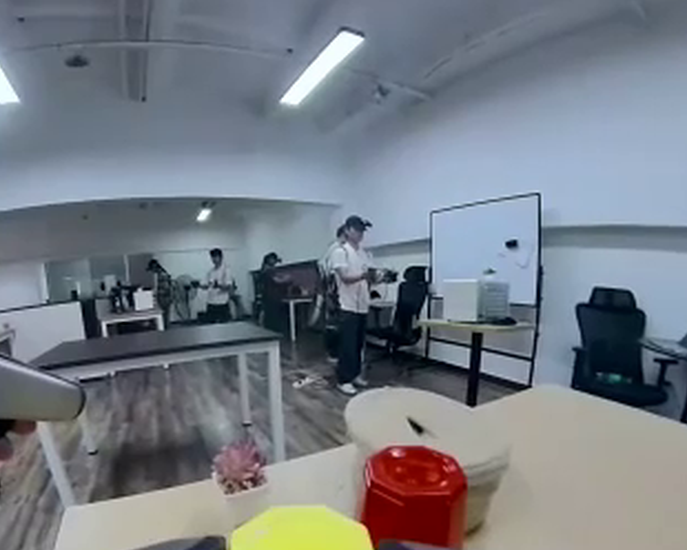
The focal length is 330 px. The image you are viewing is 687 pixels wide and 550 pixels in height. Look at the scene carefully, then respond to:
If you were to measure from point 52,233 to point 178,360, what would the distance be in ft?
14.63

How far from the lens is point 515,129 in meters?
2.92

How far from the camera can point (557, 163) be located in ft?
8.52

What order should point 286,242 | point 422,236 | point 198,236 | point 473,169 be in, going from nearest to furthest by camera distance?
point 473,169, point 422,236, point 198,236, point 286,242

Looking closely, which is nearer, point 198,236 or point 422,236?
point 422,236

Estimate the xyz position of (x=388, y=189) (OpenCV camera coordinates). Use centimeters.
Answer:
(57.5, -108.9, 442.1)

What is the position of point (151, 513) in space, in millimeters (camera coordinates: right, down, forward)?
(-207, 246, 260)

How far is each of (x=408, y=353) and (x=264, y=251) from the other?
9.813ft

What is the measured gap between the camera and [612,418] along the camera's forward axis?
1.746 ft

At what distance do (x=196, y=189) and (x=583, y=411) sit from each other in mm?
4328

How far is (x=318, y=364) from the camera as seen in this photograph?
151.90 inches

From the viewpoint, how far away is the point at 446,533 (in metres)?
0.11

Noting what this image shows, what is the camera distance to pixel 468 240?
3163 mm

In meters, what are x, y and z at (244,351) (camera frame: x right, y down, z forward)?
(-0.447, 0.334, 1.449)

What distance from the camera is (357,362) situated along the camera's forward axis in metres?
3.02

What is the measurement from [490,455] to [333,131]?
5.19 meters

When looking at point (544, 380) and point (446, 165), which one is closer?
point (544, 380)

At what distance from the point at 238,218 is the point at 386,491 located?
5694 mm

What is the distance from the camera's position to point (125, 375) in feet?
10.95

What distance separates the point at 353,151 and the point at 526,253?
3.22 metres

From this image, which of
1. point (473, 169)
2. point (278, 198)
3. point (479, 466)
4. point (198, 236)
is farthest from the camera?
point (198, 236)

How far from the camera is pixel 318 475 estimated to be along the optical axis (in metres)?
0.36

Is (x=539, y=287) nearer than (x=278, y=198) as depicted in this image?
Yes
